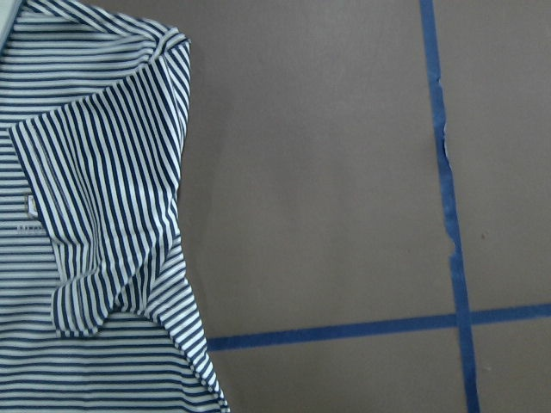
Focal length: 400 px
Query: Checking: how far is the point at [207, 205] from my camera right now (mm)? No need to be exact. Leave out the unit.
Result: 294
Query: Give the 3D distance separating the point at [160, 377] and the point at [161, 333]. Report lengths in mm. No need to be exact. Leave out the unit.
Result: 31
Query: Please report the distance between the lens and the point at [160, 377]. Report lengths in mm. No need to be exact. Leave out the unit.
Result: 278
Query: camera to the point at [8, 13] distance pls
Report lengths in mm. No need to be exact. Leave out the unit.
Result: 294
